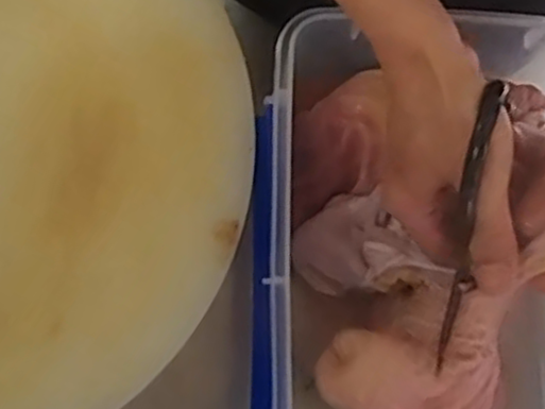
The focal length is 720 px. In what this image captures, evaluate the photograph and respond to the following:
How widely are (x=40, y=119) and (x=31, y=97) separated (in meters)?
0.02

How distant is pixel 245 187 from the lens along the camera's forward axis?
488mm

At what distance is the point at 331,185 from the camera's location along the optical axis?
20.72 inches

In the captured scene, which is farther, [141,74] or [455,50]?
[141,74]

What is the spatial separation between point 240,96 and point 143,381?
198 mm

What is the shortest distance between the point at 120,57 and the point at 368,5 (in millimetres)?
183

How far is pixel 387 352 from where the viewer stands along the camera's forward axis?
0.44 meters

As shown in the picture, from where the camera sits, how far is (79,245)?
45.5 centimetres

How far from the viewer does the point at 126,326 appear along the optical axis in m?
0.46

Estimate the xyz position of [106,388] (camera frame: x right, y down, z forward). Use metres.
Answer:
(-0.102, 0.112, 0.448)

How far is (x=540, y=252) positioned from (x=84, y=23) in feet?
1.06

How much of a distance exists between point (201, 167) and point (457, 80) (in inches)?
6.80

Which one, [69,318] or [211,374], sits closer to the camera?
[69,318]

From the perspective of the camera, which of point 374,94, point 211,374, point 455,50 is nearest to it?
point 455,50

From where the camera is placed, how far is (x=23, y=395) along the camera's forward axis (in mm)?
433

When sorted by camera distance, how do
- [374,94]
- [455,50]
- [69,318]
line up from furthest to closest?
1. [374,94]
2. [69,318]
3. [455,50]

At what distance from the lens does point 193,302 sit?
46.6cm

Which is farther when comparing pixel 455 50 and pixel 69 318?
pixel 69 318

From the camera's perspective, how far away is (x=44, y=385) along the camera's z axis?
438 mm

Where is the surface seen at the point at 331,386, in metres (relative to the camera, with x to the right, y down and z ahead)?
(0.031, 0.101, 0.434)

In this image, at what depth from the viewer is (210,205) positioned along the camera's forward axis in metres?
0.48

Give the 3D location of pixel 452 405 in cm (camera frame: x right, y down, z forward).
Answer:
(9.6, 10.9, 43.5)
